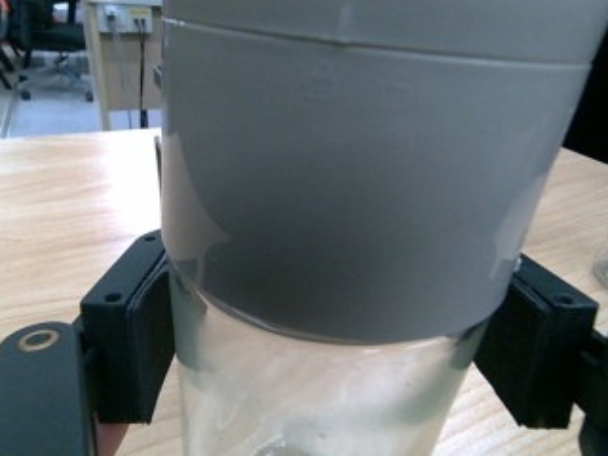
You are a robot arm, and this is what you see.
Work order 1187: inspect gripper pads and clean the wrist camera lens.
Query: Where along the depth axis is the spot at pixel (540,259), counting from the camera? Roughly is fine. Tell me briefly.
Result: Roughly 301 millimeters.
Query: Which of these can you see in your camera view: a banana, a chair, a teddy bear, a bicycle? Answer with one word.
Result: Chair
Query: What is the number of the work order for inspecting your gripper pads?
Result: The work order number is 1187.
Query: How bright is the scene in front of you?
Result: Brightly lit, with some glare
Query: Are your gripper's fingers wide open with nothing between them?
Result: No, they're holding something
